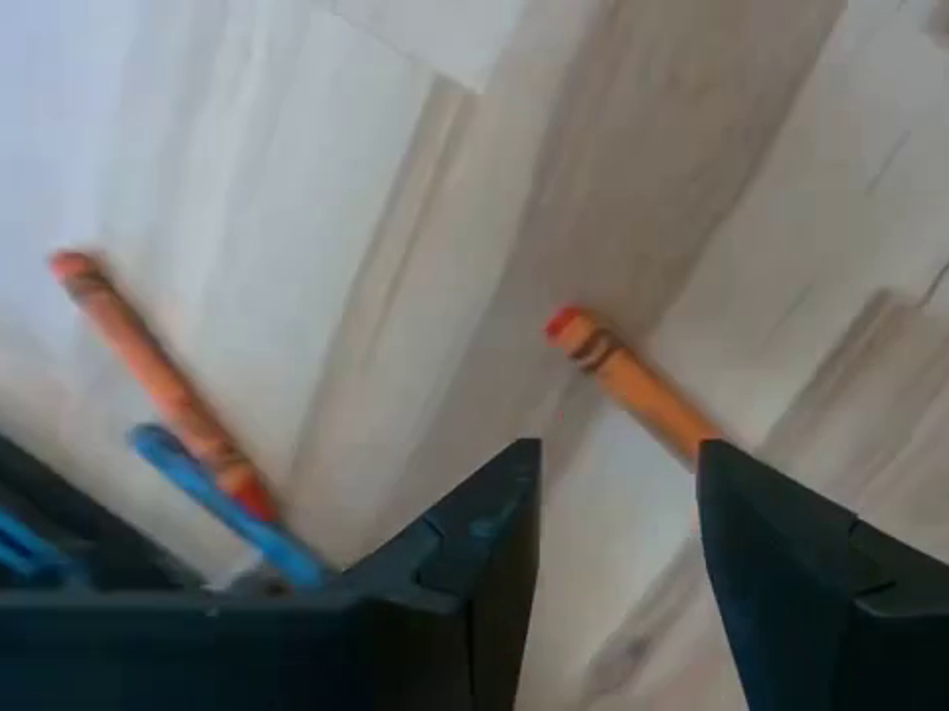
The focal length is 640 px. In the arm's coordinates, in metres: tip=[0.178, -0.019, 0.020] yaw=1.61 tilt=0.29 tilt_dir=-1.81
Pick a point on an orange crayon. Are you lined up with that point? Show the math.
Orange crayon: at (627, 382)
Spot straight below the gripper: (659, 405)
Offset right in the image ≈ -0.008 m
Offset up in the image ≈ 0.005 m
Image right, in the arm's axes = (cos(yaw), sin(yaw)) = (cos(1.61), sin(1.61)) = (-0.039, 0.999)
Image up, in the arm's axes = (-sin(yaw), cos(yaw)) = (-0.999, -0.039)
Move = offset right · image right + offset up · image up = -0.008 · (-0.039, 0.999) + 0.005 · (-0.999, -0.039) = (-0.005, -0.008) m
New position = tip + move = (0.178, -0.019) + (-0.005, -0.008) = (0.173, -0.027) m
Distance to move = √((-0.005)² + (-0.008)²) = 0.009 m
Lined up (within 0.02 m)? 0.009 < 0.02, so yes
